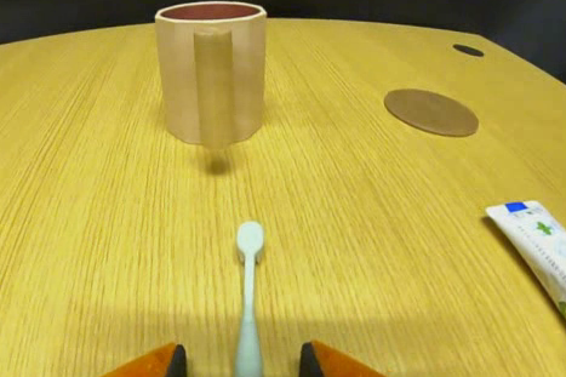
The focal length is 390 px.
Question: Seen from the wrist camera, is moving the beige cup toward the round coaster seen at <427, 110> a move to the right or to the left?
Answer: right

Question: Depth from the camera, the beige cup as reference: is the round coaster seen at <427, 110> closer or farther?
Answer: farther

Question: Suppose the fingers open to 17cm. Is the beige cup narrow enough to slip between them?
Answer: yes

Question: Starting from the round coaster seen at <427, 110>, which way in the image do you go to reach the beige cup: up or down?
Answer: up

